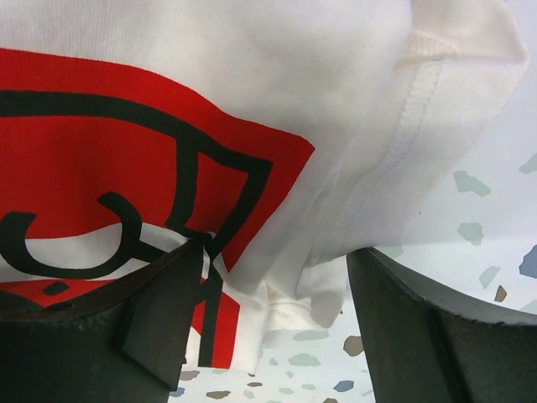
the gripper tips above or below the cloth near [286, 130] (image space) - Below
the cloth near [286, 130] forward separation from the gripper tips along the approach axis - 0.9 cm
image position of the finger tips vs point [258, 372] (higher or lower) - Higher
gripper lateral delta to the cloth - Right by 0.5 cm
